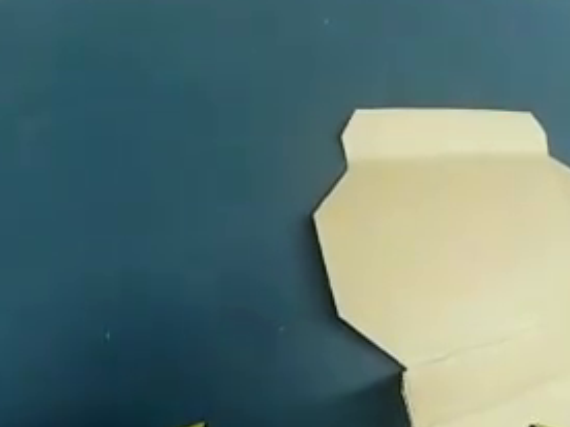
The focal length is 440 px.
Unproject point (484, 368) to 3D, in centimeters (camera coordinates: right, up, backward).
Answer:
(12.8, -9.9, -24.7)

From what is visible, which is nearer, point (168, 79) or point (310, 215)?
point (310, 215)

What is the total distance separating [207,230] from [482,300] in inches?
7.29

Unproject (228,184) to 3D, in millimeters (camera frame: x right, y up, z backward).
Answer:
(-37, 19, -279)

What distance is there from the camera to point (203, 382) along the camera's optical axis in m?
0.228

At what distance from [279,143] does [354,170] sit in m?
0.054

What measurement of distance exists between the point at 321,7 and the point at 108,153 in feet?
0.724

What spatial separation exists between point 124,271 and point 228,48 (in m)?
0.187

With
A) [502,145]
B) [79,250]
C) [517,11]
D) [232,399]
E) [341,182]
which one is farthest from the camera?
[517,11]

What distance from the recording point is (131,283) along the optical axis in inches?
9.67

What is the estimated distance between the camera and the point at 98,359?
0.225 m

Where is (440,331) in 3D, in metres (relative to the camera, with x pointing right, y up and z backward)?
(0.097, -0.073, -0.253)

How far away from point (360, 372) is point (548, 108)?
312mm

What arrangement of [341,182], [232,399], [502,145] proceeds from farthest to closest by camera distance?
[502,145] → [341,182] → [232,399]

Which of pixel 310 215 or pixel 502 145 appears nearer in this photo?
pixel 310 215

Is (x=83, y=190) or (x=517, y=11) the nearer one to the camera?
(x=83, y=190)

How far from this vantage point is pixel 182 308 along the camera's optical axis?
244 mm

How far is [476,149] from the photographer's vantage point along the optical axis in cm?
31.7

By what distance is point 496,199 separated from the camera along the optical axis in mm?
301

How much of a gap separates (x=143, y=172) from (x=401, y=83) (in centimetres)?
20.9

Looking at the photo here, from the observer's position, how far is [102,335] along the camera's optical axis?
9.12 inches

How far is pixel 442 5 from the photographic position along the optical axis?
39.3 centimetres

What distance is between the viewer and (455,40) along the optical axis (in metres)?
0.371
